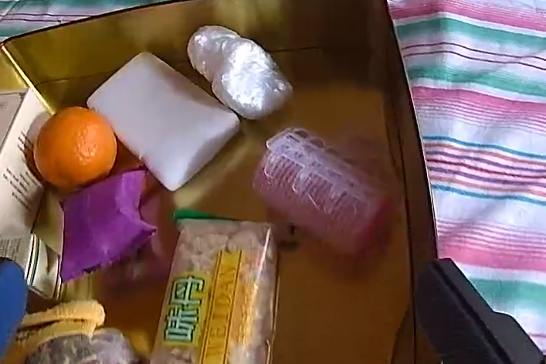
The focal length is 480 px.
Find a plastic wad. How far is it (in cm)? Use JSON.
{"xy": [238, 69], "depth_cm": 26.9}
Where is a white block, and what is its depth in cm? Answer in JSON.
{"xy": [168, 115], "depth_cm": 28.1}
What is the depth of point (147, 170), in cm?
27.2
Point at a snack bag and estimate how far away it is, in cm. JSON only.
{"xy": [215, 339], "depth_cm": 18.1}
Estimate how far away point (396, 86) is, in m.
0.232
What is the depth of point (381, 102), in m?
0.263
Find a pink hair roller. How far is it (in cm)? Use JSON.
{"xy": [323, 192], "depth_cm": 20.5}
